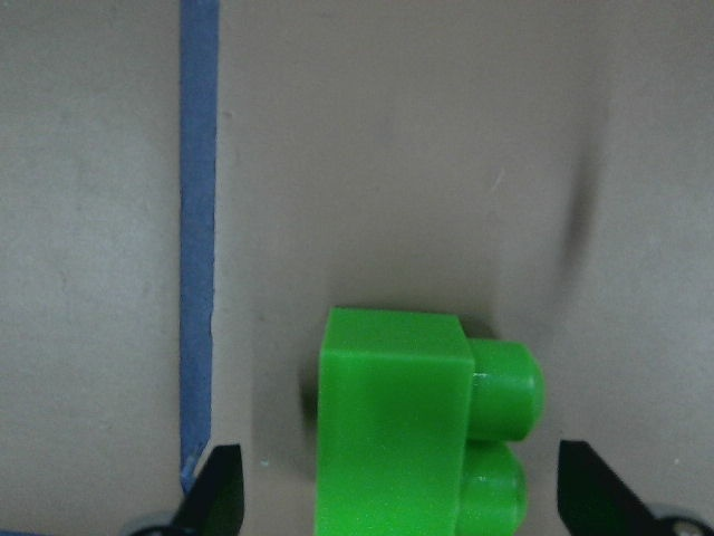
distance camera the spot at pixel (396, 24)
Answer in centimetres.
Estimated at 13.3 centimetres.
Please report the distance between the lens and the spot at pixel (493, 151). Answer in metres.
0.141 metres.
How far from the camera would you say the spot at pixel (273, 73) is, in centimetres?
About 13.7 centimetres from the camera.
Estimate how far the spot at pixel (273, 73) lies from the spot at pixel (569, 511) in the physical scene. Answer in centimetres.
My estimate is 14.1 centimetres.
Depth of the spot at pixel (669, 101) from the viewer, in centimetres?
Maybe 13.5 centimetres.
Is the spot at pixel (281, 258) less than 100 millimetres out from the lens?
nope
